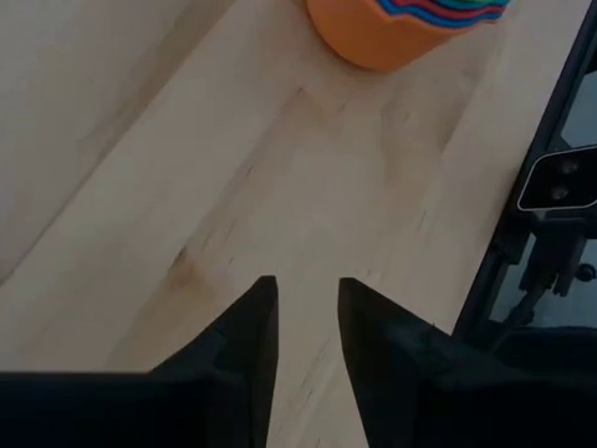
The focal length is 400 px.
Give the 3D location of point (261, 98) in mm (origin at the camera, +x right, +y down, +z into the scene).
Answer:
(-18, -59, 192)

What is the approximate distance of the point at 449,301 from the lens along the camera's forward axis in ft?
0.764

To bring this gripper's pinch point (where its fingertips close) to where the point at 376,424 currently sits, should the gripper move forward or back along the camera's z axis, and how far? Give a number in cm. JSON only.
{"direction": "back", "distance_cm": 3.0}

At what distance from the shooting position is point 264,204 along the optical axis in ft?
0.617

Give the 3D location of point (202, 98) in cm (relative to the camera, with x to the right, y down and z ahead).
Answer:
(-4.3, -5.6, 17.9)

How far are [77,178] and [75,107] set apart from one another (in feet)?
0.094

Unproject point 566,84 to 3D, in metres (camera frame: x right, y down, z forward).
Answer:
(0.192, -0.100, 0.299)

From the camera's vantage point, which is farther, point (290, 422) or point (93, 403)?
point (290, 422)

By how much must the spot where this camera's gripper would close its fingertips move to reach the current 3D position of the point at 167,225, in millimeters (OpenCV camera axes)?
(-60, -19, 58)

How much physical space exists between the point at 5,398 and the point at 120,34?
0.559 ft

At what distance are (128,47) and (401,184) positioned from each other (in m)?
0.150

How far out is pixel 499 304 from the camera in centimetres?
23.7

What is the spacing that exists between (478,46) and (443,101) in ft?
0.169

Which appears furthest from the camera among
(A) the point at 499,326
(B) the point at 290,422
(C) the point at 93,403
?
(A) the point at 499,326

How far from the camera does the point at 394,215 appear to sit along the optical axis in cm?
22.1

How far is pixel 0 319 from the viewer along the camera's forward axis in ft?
0.457

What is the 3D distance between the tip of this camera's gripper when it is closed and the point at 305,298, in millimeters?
85

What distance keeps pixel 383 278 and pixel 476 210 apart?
0.080m

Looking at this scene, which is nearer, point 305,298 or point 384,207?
point 305,298

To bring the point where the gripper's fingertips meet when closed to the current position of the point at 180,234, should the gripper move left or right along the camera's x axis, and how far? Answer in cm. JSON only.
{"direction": "left", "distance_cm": 5.5}

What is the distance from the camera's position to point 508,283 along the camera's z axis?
0.239m

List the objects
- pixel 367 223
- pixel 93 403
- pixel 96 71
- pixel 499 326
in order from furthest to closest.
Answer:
1. pixel 499 326
2. pixel 367 223
3. pixel 96 71
4. pixel 93 403

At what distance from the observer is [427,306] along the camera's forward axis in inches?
8.87

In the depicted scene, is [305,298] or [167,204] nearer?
[167,204]

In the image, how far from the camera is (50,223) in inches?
5.86

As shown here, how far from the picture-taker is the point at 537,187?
242 mm
